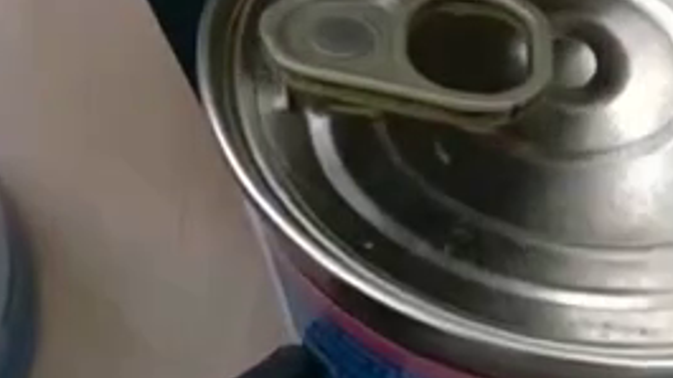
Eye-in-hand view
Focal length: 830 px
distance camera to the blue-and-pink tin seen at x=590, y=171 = 8.7 centimeters
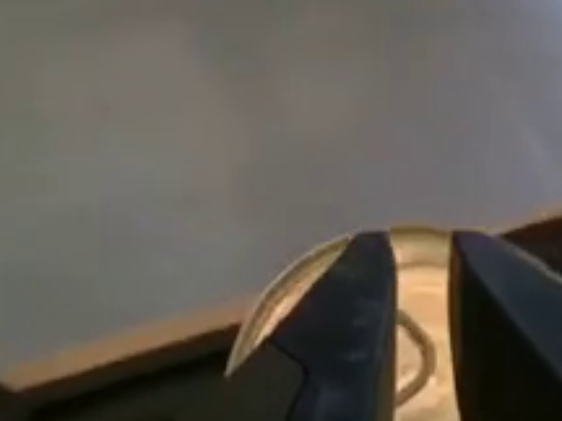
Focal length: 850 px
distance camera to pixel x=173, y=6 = 150.2 centimeters
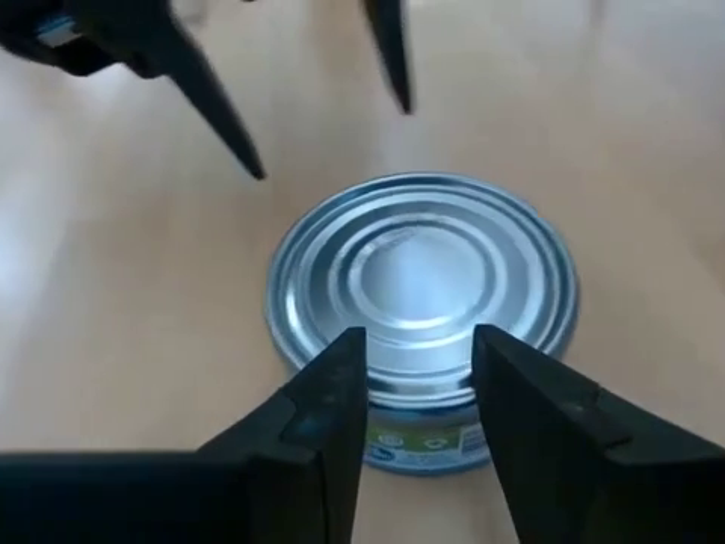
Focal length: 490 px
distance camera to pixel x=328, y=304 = 13.2 centimeters
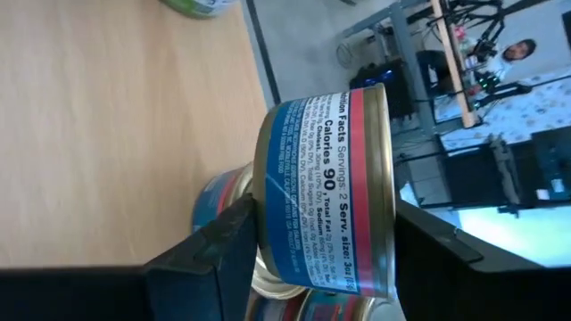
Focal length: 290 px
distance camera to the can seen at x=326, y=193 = 8.2 centimeters
